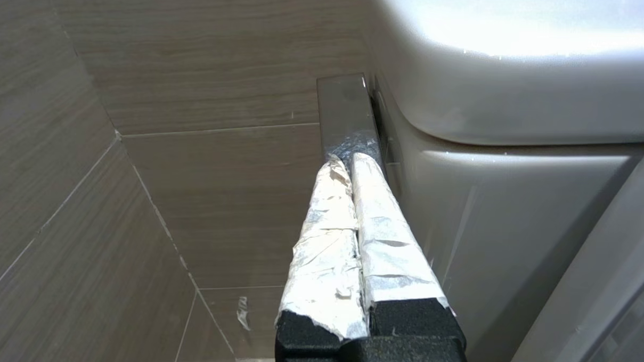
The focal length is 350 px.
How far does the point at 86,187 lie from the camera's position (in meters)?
0.392

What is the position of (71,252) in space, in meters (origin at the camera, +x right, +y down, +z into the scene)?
(-0.267, 0.076, 0.358)

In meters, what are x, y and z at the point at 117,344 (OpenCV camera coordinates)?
(-0.256, 0.205, 0.419)

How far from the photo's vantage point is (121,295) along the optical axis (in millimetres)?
438

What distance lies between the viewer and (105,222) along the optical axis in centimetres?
41.9

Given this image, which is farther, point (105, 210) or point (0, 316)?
point (105, 210)

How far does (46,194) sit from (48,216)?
0.071 ft

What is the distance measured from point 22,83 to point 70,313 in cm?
23.3

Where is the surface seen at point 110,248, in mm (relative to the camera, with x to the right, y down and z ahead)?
(-268, 85, 427)

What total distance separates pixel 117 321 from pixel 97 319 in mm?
41

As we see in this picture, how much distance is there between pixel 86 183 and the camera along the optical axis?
0.393 metres

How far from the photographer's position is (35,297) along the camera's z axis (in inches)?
12.08

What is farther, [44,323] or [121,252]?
[121,252]

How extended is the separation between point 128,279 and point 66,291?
0.385ft

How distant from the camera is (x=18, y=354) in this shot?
28.3 cm

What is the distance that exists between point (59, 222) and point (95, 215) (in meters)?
0.057

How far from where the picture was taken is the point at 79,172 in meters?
0.382

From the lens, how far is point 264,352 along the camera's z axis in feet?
2.593

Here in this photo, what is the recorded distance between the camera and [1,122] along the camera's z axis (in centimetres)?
28.7

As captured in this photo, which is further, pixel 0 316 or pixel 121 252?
pixel 121 252
